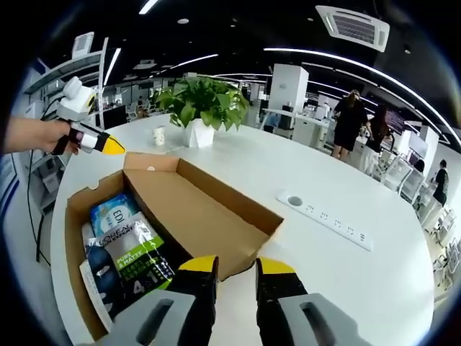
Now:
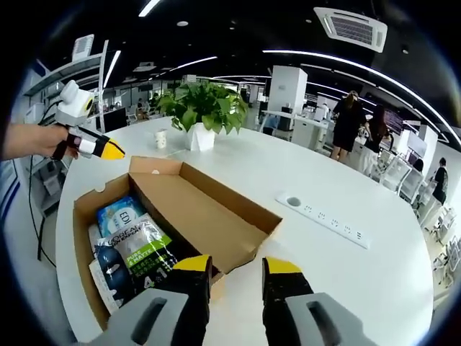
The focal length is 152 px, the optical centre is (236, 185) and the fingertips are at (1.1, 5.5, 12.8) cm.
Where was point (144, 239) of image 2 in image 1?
[135, 240]
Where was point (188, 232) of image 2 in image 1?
[181, 233]
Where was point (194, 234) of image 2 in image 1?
[190, 235]
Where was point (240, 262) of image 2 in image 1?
[239, 265]
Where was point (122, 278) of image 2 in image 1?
[112, 281]
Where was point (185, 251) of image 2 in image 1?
[177, 254]
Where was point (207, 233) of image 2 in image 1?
[204, 233]
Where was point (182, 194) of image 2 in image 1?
[178, 192]
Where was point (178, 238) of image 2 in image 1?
[169, 239]
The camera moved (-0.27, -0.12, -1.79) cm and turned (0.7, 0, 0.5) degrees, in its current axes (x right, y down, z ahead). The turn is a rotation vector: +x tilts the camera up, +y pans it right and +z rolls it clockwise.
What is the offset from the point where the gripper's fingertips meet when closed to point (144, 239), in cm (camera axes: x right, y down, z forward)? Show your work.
In image 1: (135, 240)
Lens distortion: too large to triangulate
Estimated depth ~ 17.9 cm
Right of the camera ~ -13.1 cm
Down from the camera ~ 7.7 cm
From the fingertips = (right, down, depth) - fingertips = (-13.1, 7.7, 17.9) - (1.1, 5.5, 12.8) = (-14.2, 2.2, 5.1) cm
Between the fingers? no
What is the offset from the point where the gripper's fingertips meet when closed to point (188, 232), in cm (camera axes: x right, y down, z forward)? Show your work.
In image 1: (181, 233)
Lens distortion: small
With the camera's turn undone = (181, 233) rotated by (-0.7, 0, -0.5) degrees = (181, 236)
Disparity in x = 181 - 188 = -7 px, too small to triangulate
Estimated depth ~ 18.2 cm
Right of the camera ~ -6.1 cm
Down from the camera ~ 6.0 cm
From the fingertips = (right, down, depth) - fingertips = (-6.1, 6.0, 18.2) - (1.1, 5.5, 12.8) = (-7.2, 0.5, 5.4) cm
Between the fingers? no
